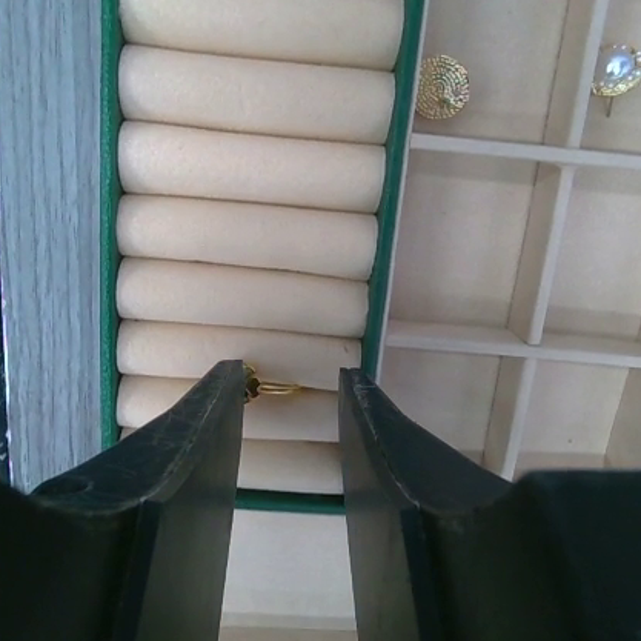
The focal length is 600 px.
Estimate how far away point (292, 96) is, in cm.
13.6
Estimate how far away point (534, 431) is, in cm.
18.1
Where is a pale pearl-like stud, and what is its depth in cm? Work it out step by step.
Position in the image: (620, 71)
Edges: (594, 94), (634, 49)
Size in pixels = √((634 - 594)² + (94 - 49)²) = 60 px
True size ≈ 1.4 cm
Depth = focal length · true size / size in pixels = 600 · 1.4 / 60 = 14.0 cm
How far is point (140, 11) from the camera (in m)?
0.129
